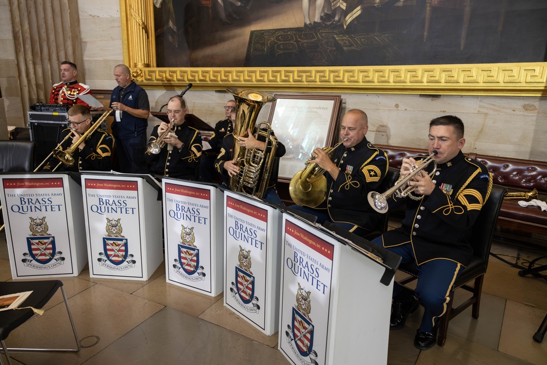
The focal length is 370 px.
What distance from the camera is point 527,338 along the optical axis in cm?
256

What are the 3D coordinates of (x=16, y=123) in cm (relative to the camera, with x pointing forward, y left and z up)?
(713, 501, 115)

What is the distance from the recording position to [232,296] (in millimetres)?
2729

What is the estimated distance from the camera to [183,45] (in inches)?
255

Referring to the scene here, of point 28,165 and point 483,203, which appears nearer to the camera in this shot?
point 483,203

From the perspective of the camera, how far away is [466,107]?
14.9 feet

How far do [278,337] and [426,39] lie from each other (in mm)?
3983

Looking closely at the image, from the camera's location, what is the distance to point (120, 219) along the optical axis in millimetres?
3061

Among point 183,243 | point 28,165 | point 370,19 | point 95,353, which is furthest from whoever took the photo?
point 370,19

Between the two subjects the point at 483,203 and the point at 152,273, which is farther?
the point at 152,273

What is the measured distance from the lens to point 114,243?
123 inches

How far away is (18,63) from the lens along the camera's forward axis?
6.76 m

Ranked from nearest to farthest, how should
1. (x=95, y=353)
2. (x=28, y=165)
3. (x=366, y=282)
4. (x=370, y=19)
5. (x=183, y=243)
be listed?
(x=366, y=282) < (x=95, y=353) < (x=183, y=243) < (x=28, y=165) < (x=370, y=19)

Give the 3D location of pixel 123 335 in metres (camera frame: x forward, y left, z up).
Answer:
(2.49, 1.02, -1.04)

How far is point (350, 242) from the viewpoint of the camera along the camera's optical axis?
1.69 meters

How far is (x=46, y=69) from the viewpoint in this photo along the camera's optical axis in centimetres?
700

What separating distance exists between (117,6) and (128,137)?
266 centimetres

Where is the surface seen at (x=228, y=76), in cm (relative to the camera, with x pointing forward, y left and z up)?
(602, 74, 174)

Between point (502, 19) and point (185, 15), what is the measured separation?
15.8 ft

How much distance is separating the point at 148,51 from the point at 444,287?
20.8 feet

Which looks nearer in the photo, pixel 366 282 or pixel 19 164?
pixel 366 282

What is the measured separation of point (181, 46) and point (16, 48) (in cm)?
309

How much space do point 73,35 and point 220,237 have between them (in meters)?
6.36
